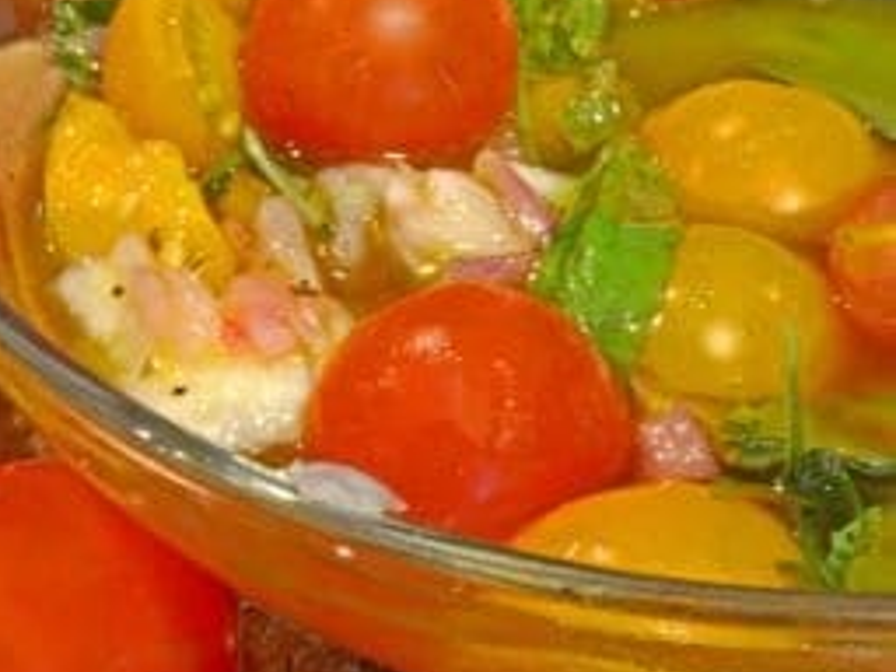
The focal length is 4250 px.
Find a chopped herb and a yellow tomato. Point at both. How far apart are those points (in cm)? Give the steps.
Chopped herb: pixel (614, 250), depth ≈ 50.7 cm
Yellow tomato: pixel (670, 533), depth ≈ 46.7 cm
Gap in the image plane ≈ 2.9 cm
Depth gap = 50.7 - 46.7 = 4.0 cm
Total distance = √(gap in the image plane² + depth gap²) = √(2.9² + 4.0²) = 4.9 cm
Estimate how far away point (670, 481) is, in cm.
48.0
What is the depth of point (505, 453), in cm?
47.6
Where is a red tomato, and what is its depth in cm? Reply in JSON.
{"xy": [474, 407], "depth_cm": 47.8}
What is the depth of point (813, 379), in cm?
50.0
